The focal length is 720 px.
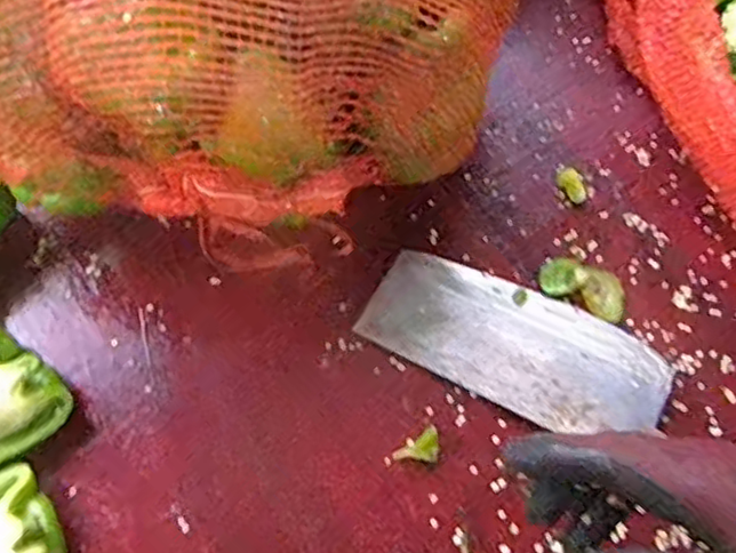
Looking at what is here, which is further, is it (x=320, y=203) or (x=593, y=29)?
(x=593, y=29)

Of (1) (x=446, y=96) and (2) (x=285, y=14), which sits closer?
(2) (x=285, y=14)

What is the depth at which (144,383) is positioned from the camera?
493 mm

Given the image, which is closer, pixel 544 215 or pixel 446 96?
pixel 446 96

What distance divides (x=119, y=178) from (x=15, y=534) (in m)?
0.210

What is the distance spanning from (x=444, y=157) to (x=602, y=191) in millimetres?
156

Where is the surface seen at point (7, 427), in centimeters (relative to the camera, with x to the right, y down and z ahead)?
(-22.4, 9.4, 44.8)

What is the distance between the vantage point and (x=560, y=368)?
48.7 cm

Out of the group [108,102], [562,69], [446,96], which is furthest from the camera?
[562,69]

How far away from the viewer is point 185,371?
0.497 meters

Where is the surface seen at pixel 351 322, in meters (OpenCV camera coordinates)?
(-0.012, 0.033, 0.509)

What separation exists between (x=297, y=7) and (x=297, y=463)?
280 millimetres

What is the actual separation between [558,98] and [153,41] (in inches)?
14.19

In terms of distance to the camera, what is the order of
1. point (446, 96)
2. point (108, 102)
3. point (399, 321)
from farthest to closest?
1. point (399, 321)
2. point (446, 96)
3. point (108, 102)

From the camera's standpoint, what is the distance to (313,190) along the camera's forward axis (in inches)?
17.63

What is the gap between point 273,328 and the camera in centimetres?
51.0

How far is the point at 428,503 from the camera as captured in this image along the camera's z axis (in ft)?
1.505

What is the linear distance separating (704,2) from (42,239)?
1.743ft

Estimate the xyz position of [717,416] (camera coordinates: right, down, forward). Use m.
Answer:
(0.232, 0.093, 0.478)

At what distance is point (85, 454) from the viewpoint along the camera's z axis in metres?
0.471

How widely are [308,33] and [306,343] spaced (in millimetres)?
216

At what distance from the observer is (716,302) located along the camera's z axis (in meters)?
0.512

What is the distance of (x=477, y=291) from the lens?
0.520 meters
